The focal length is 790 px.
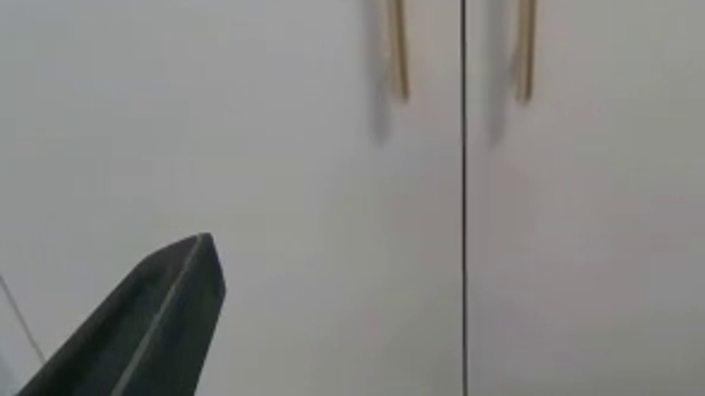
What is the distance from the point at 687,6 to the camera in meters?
0.472

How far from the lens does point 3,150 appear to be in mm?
619

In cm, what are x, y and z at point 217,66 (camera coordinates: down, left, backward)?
(-8.7, 9.0, -55.0)

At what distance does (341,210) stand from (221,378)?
23.1 cm

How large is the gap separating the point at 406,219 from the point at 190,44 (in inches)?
7.72

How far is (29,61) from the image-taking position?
572 mm

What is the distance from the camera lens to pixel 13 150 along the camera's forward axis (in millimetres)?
617

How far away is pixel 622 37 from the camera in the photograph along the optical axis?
19.29 inches

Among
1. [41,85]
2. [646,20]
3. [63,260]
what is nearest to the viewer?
[646,20]

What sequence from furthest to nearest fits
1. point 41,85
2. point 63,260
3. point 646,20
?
point 63,260 > point 41,85 > point 646,20

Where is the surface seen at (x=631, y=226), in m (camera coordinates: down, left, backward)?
(0.022, -0.212, -0.568)

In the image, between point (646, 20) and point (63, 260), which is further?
point (63, 260)

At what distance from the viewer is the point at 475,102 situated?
53.4cm

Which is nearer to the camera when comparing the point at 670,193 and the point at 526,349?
the point at 670,193

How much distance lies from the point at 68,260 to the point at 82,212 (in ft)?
0.186

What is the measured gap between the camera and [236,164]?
1.945 ft

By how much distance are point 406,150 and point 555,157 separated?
4.21 inches

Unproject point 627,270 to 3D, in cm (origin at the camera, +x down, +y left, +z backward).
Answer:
(5.7, -21.8, -59.1)

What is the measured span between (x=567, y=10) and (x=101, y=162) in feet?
1.166

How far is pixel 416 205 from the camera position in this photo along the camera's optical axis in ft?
1.930

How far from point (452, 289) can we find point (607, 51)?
0.761 ft

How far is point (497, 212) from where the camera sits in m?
0.581

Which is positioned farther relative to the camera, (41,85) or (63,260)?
(63,260)
